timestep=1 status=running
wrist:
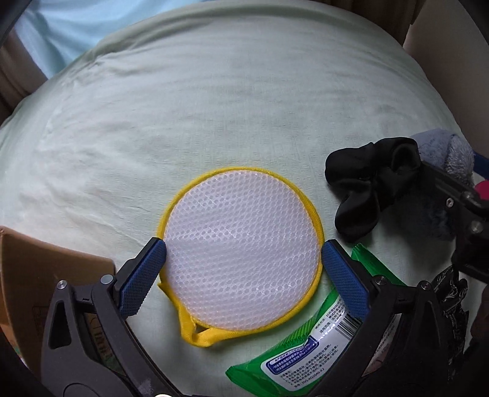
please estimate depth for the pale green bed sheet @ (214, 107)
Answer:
0.158 meters
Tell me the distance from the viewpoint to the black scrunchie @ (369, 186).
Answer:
0.095 meters
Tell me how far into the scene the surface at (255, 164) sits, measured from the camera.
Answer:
0.132 meters
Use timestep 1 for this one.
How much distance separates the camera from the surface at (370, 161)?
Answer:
0.097 meters
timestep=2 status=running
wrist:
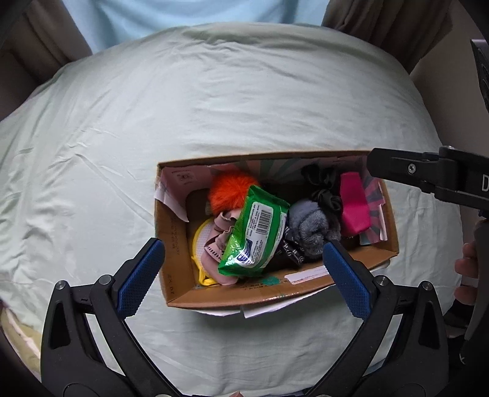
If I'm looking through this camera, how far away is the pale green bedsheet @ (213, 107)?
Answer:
0.363 meters
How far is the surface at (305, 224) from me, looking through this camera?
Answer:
0.229 meters
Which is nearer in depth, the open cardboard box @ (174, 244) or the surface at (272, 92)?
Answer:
The open cardboard box @ (174, 244)
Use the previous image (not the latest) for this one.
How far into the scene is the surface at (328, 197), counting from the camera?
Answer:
0.119 meters
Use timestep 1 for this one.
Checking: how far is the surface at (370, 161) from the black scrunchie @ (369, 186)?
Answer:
0.016 meters
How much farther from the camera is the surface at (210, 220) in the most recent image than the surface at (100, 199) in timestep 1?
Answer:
0.150 meters
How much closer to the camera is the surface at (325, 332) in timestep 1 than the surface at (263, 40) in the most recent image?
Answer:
0.363 meters
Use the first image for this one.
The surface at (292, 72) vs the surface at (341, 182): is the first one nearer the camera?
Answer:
No
